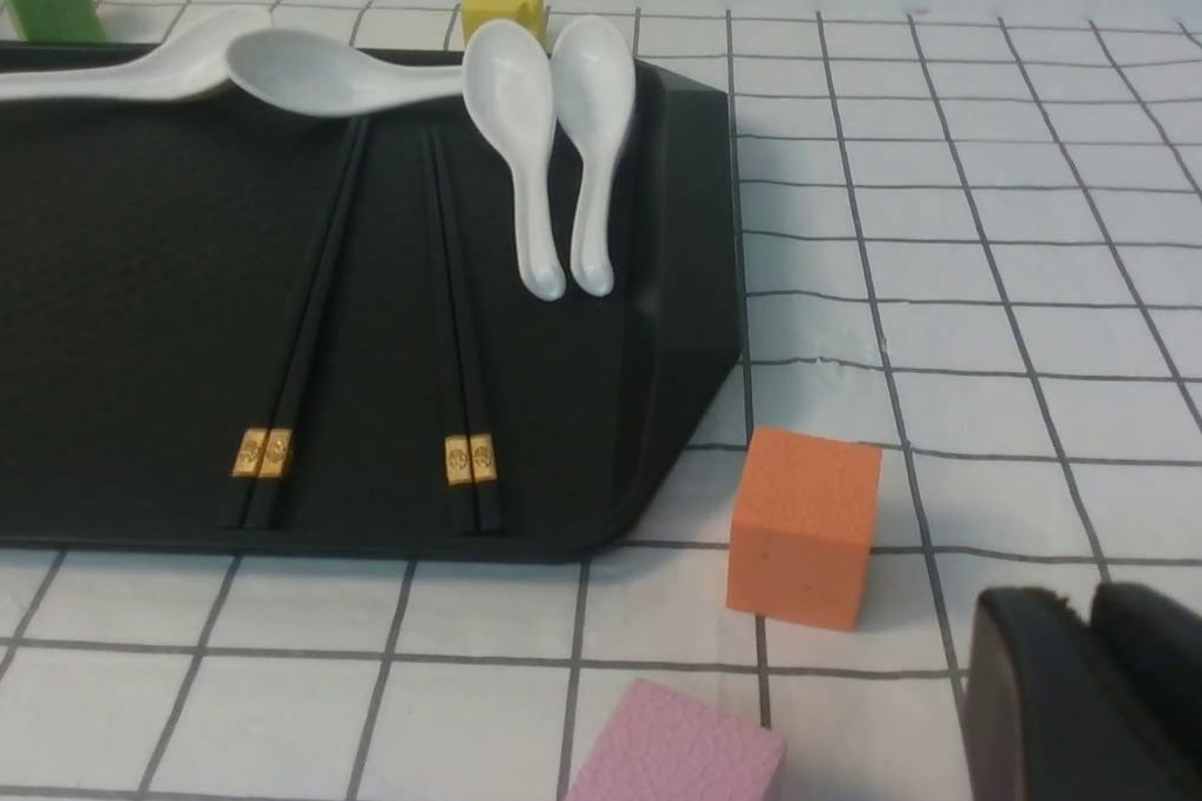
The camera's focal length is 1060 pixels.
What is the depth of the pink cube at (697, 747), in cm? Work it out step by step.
Actual size ≈ 3.8 cm
Edge pixels: (591, 747), (785, 747)
Size in the image = 785 - 591 = 194 px
Distance from the camera = focal length · actual size / size in the image = 1060 · 3.8 / 194 = 20.8 cm
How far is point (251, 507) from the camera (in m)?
0.290
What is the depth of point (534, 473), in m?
0.301
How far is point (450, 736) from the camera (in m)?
0.244
